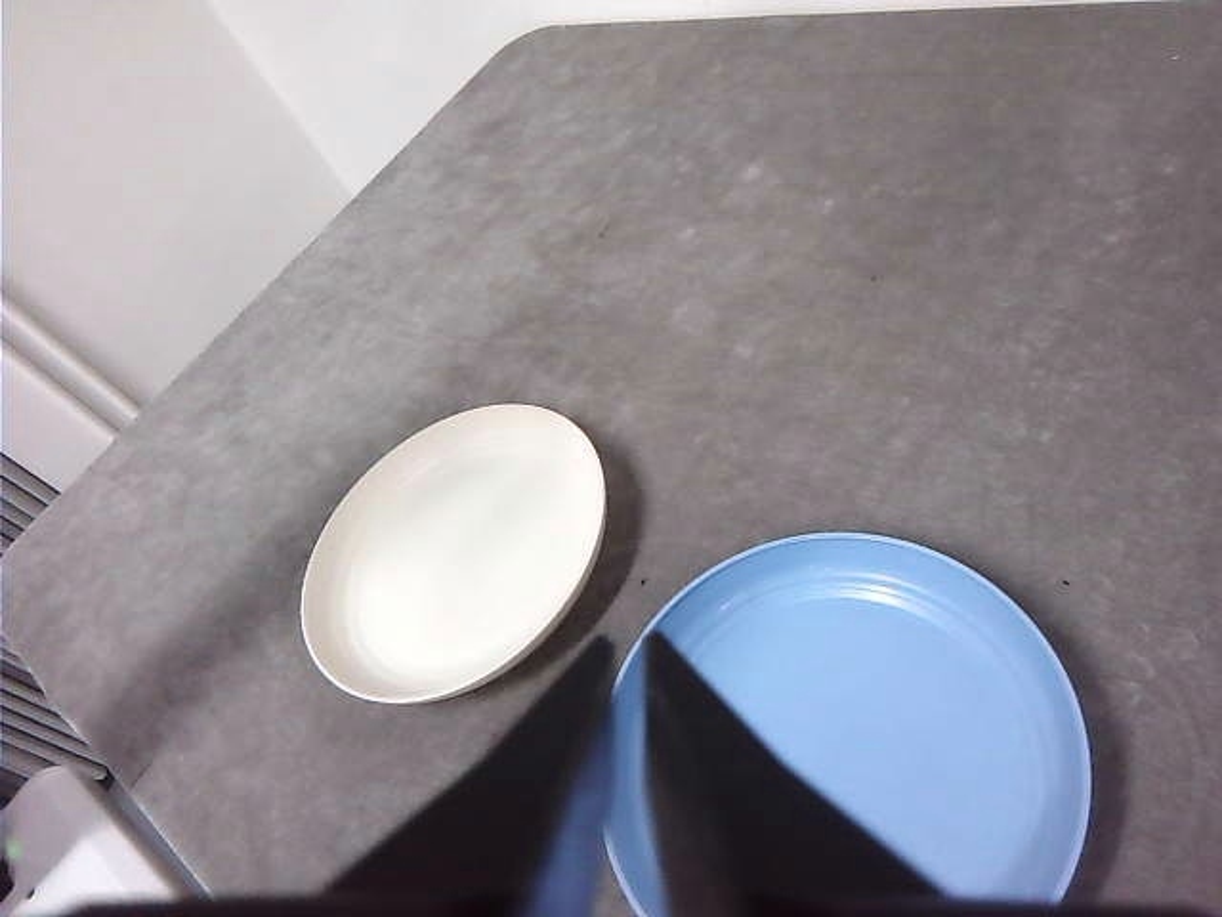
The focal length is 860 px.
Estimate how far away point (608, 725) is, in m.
0.103
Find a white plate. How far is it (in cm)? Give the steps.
Pixel: (461, 551)
Endpoints: (329, 681), (580, 430)
Size in the image = √((580 − 329)² + (681 − 430)²) = 355 px
True size ≈ 19.7 cm
Distance from the camera = focal length × true size / size in the image = 860 × 19.7 / 355 = 47.7 cm
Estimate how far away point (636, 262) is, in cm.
63.6
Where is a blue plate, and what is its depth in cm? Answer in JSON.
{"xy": [898, 709], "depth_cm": 37.2}
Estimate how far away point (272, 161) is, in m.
1.407
